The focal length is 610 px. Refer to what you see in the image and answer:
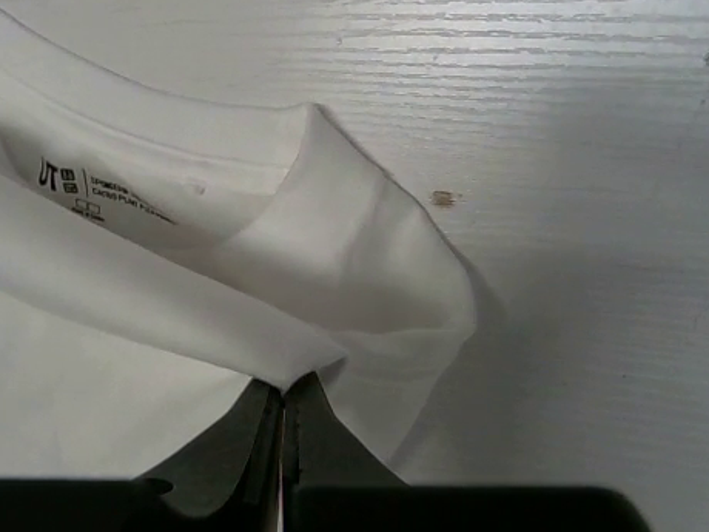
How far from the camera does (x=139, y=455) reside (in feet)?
0.746

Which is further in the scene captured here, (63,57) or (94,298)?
(63,57)

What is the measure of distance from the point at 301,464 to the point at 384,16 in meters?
0.133

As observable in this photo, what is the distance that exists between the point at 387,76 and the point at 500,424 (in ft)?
0.364

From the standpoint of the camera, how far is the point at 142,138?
20.4 cm

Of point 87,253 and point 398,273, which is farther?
point 398,273

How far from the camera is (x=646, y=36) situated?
0.155 m

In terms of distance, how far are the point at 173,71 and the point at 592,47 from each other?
0.124 metres

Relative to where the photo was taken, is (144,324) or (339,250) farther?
(339,250)

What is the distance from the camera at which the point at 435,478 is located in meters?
0.203

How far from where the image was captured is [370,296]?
0.612 ft

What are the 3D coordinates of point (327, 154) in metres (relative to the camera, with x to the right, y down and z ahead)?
(-0.008, -0.033, 0.183)

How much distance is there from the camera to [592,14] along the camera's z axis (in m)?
0.157

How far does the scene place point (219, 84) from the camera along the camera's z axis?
0.631 feet

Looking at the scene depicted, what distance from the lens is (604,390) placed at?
0.178 meters

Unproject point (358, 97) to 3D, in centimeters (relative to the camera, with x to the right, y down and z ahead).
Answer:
(0.1, -4.9, 18.0)

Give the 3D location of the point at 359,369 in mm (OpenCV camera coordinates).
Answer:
(2, 32, 185)

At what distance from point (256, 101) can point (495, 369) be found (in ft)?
0.364

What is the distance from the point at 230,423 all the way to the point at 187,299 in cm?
6.2

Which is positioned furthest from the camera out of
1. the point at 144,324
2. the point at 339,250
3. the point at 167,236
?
the point at 167,236

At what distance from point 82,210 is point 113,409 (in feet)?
0.255

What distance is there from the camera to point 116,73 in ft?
0.667

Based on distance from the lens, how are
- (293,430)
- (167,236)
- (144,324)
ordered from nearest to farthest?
(293,430) < (144,324) < (167,236)
